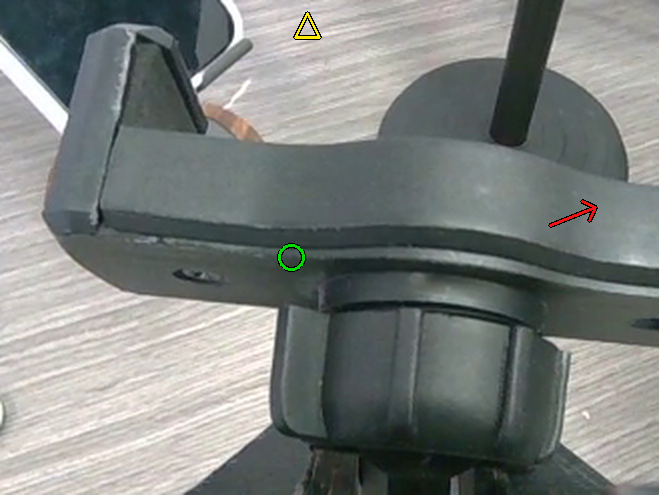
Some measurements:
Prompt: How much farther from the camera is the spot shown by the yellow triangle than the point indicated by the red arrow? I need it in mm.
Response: 330mm

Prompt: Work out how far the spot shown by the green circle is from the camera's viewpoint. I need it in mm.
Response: 78mm

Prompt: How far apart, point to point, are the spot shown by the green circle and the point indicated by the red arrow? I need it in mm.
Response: 30mm

